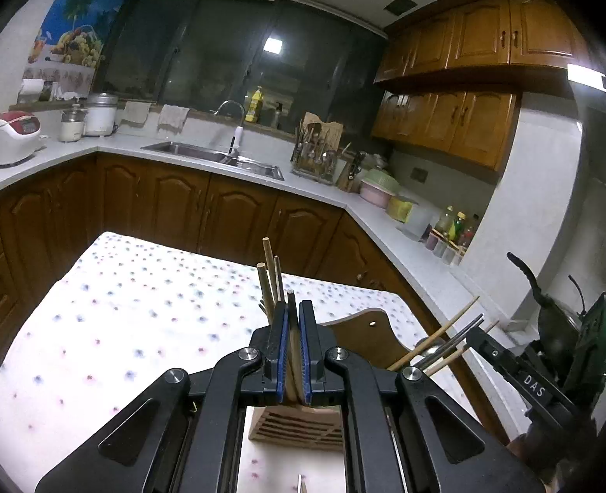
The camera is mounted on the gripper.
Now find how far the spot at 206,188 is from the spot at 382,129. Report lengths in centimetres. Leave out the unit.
130.8

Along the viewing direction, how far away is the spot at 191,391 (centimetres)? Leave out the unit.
6.0

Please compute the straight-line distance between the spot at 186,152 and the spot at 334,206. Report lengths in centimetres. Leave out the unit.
89.7

